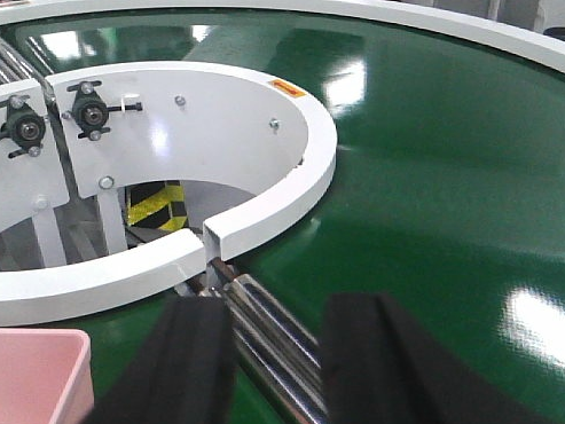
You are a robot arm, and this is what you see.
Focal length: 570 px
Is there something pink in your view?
Yes, at the lower left.
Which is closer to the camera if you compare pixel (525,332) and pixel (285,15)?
pixel (525,332)
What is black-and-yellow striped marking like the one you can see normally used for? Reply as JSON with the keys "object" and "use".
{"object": "black-and-yellow striped marking", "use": "warning people of a hazard"}
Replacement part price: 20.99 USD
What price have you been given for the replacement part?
The replacement part costs 20.99 USD.
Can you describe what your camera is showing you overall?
I see a glossy dark green surface with a curved white rim sweeping across the left side. Shiny metal rods run along the green surface, and there are dark round fittings on the white part at the upper left. A pink object is at the lower left, and blurry dark shapes are close to the camera at the bottom.
